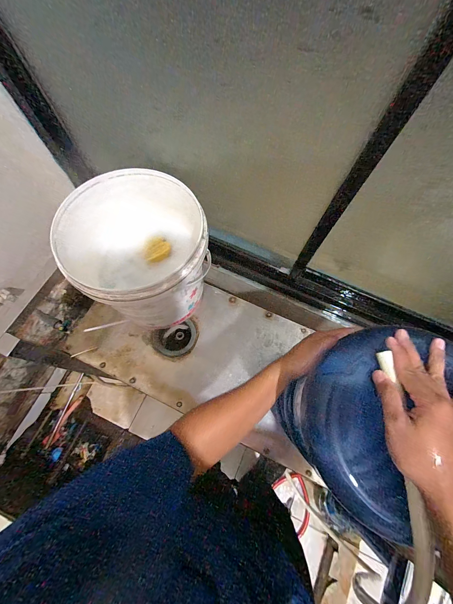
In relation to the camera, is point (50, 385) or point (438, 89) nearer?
point (438, 89)

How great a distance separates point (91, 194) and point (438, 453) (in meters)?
0.721

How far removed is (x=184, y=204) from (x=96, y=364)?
0.504 meters

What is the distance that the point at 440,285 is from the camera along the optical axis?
0.802 metres

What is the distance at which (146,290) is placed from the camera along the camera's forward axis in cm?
48.4

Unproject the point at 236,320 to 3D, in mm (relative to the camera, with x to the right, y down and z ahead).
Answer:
(31, 56, 771)

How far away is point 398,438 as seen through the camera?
0.271m

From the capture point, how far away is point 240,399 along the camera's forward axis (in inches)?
17.35

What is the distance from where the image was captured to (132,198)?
0.628 metres

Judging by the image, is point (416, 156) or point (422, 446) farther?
point (416, 156)

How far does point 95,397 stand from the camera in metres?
1.307

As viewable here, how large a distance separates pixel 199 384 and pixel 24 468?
122.4 centimetres

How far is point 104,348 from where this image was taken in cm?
73.0

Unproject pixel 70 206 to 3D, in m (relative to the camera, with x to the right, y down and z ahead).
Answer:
(-0.336, -0.207, 0.546)

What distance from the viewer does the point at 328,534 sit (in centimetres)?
110.8

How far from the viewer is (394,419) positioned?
27.8 cm

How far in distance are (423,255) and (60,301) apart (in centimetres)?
141.2

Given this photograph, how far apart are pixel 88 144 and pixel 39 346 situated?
848 mm

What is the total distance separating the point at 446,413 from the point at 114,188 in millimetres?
704

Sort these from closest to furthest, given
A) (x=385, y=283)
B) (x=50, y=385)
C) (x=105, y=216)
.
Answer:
(x=105, y=216) → (x=385, y=283) → (x=50, y=385)

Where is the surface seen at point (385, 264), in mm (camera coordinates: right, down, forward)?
(585, -139, 928)

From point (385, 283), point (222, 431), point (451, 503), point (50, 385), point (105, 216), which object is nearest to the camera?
point (451, 503)

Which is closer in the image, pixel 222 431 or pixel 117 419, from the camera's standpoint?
pixel 222 431
